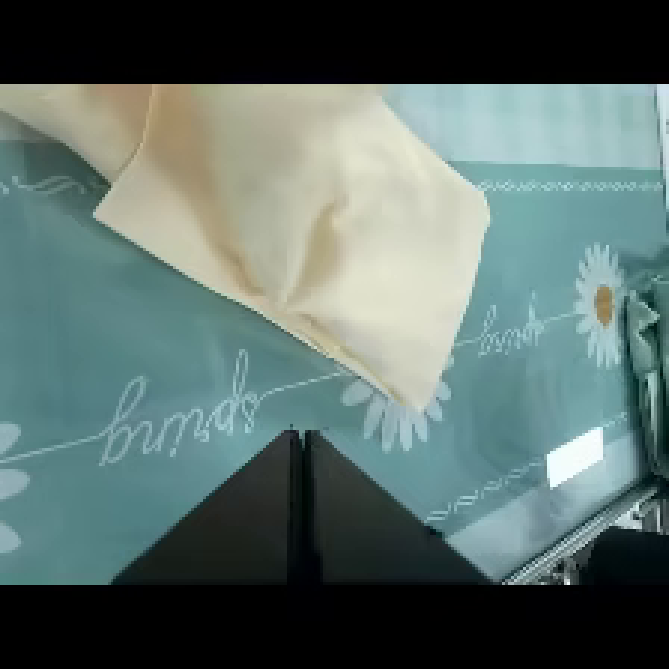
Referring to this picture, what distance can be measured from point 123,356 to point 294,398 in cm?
11.0

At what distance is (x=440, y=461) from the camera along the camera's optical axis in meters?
0.502

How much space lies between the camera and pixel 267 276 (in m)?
0.384

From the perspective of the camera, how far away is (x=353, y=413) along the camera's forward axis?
0.444 metres

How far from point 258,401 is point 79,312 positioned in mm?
112

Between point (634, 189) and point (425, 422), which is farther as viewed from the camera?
point (634, 189)

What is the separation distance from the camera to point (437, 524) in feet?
1.632

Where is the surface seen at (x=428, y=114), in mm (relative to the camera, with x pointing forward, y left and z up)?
(514, -84, 166)

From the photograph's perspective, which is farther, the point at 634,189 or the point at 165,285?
the point at 634,189

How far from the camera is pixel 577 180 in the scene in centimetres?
66.8

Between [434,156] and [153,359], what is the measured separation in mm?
245

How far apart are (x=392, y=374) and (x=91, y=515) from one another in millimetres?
208

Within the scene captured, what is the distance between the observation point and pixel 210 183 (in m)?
0.364

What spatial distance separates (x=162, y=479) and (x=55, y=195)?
0.142 metres

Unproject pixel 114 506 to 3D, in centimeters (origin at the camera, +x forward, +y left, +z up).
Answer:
(33.1, 9.1, -7.4)

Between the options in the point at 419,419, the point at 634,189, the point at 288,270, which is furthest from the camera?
the point at 634,189

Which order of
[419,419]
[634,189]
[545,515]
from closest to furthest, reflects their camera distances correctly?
[419,419] → [545,515] → [634,189]

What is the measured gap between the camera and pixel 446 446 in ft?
1.667

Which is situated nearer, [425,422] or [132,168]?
[132,168]

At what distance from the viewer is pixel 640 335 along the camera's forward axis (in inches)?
28.14

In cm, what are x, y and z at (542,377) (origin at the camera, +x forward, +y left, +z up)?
(60.5, -19.4, -2.7)

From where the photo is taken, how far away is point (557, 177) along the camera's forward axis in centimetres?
64.1

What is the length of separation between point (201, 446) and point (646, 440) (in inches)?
21.75
